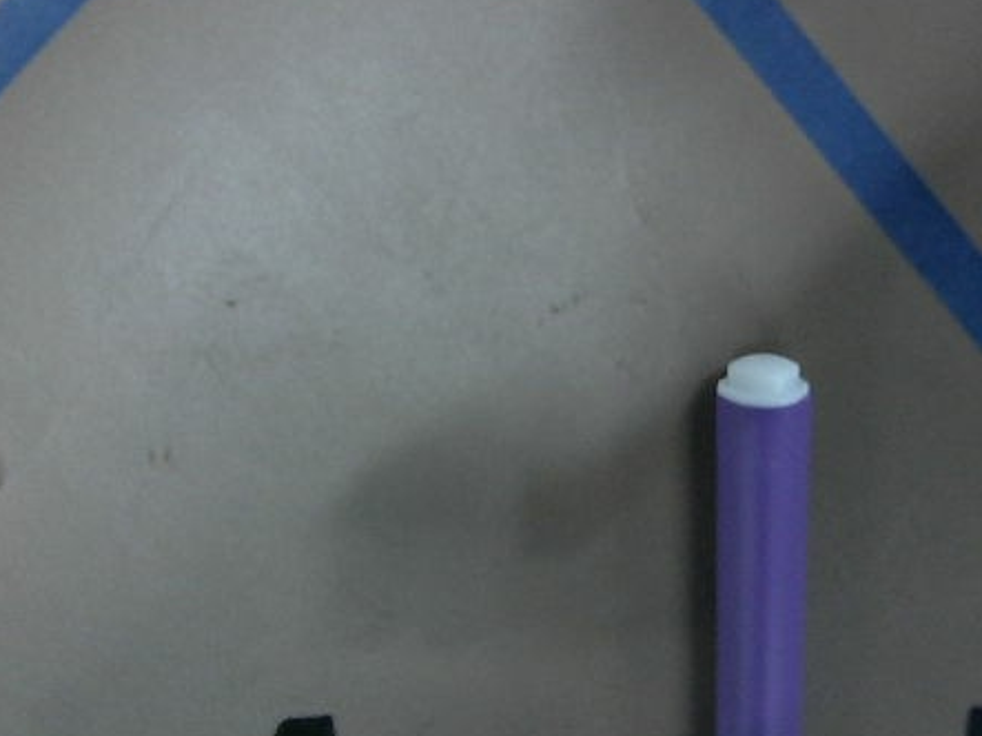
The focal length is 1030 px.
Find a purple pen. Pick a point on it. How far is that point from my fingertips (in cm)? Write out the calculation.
Where the fingertips would meet: at (644, 734), depth ≈ 16.0 cm
Purple pen: at (763, 395), depth ≈ 17.4 cm
Ahead = object depth − fingertip depth = 17.4 − 16.0 = 1.4 cm
Right of the fingertips ≈ 2.1 cm
Down from the fingertips ≈ -5.2 cm
Distance = √(ahead² + right² + down²) = √(1.4² + 2.1² + (-5.2)²) = 5.8 cm
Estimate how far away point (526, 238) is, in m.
0.180
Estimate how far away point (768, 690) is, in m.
0.192
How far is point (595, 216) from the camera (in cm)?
17.8
